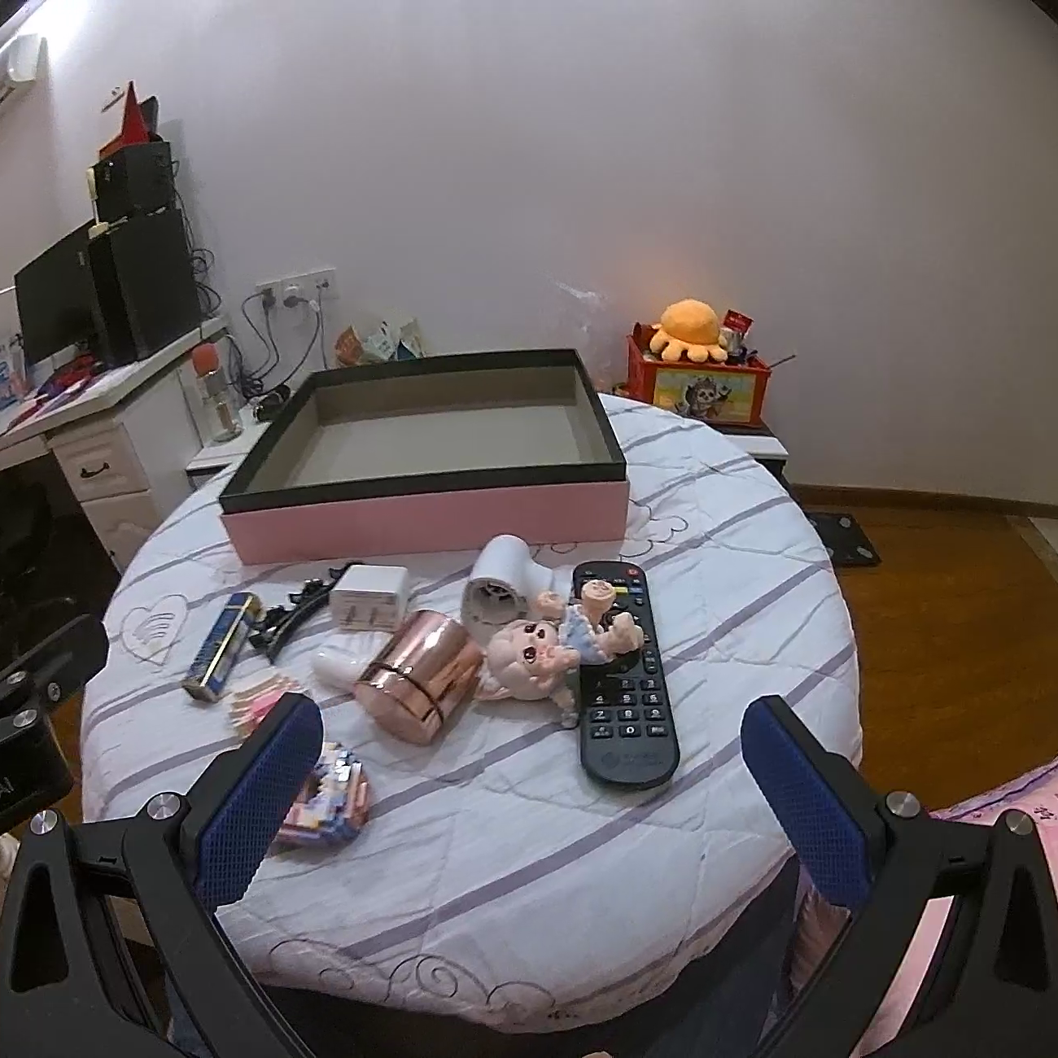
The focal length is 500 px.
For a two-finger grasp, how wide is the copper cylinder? Approximately 1.7 inches.
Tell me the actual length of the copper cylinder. Approximately 2.5 inches.
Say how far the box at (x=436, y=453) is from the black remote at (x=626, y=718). Approximately 11.7 inches.
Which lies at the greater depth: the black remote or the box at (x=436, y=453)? The box.
